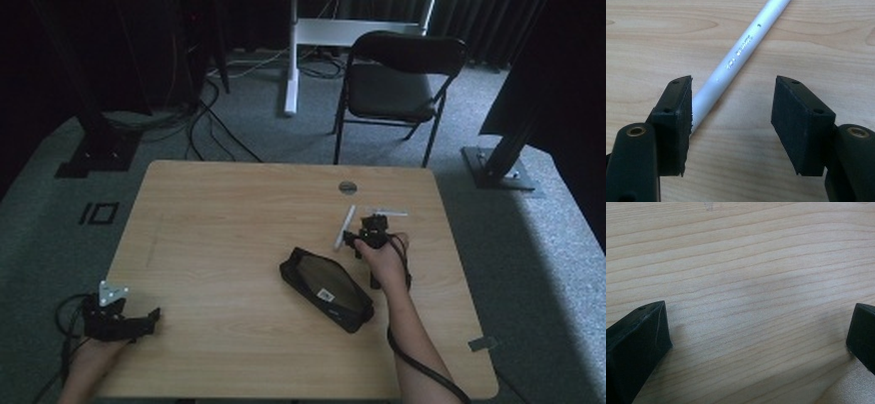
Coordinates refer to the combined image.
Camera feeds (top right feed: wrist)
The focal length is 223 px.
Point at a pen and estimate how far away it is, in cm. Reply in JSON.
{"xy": [743, 47], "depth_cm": 14.2}
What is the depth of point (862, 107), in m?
0.120
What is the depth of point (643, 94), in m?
0.158
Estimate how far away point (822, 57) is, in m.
0.138
